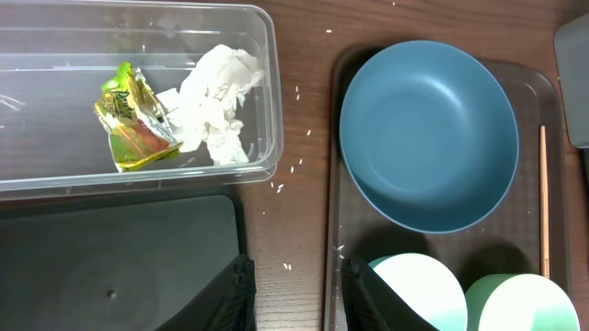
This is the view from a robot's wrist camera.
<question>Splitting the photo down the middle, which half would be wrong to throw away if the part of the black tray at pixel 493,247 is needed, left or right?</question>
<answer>Right</answer>
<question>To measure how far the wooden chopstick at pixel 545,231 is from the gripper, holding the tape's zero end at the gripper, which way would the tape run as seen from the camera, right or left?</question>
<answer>Right</answer>
